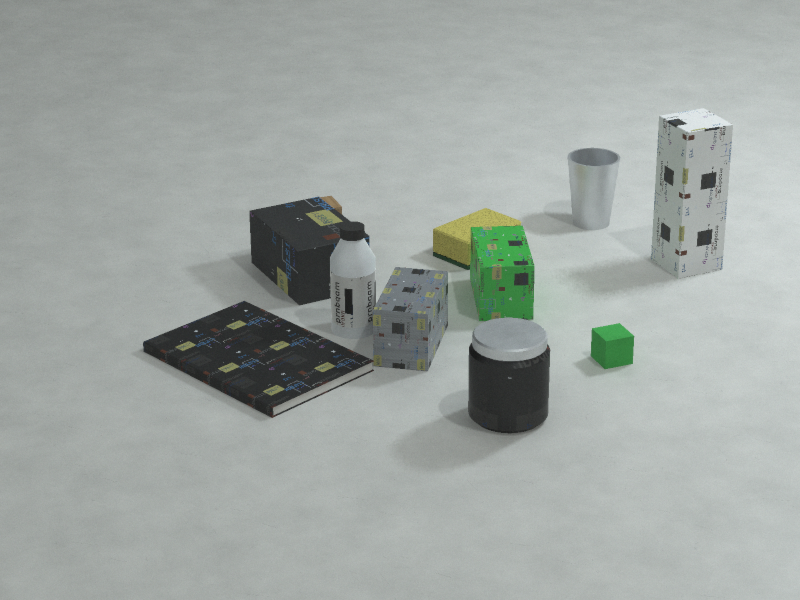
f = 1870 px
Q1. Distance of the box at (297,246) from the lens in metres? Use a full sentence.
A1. Relative to the camera, the box at (297,246) sits at a depth of 2.33 meters.

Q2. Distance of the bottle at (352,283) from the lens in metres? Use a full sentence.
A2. Relative to the camera, the bottle at (352,283) sits at a depth of 2.24 meters.

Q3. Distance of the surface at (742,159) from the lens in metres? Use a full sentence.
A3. Relative to the camera, the surface at (742,159) sits at a depth of 2.80 meters.

